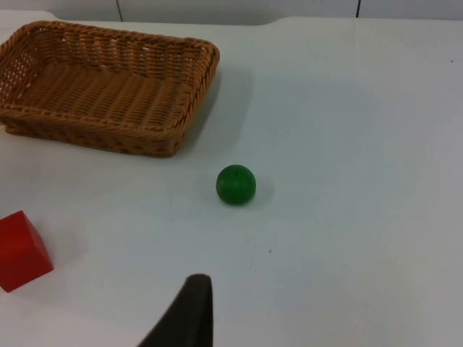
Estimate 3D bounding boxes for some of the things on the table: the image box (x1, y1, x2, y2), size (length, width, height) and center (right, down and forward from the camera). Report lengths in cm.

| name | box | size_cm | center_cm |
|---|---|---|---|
| green ball | [216, 165, 256, 205] | [4.0, 3.2, 3.7] | [0.6, 1.7, 46.9] |

